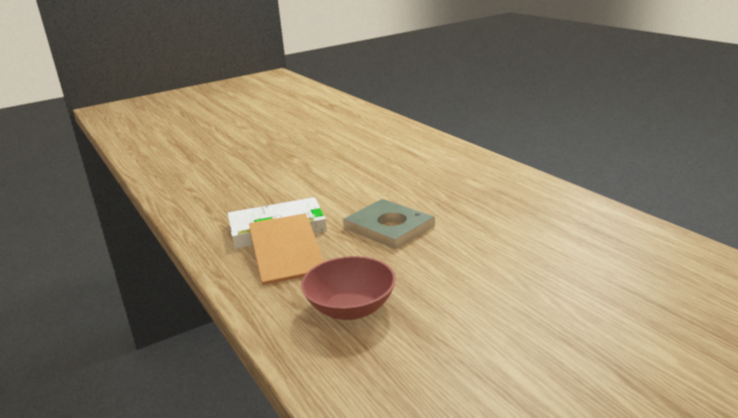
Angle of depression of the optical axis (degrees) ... 26°
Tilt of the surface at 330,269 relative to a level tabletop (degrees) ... 66°
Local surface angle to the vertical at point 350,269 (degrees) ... 30°
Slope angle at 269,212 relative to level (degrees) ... 0°
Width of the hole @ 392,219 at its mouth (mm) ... 41 mm
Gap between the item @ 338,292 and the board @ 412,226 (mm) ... 86 mm
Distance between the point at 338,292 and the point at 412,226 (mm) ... 163 mm
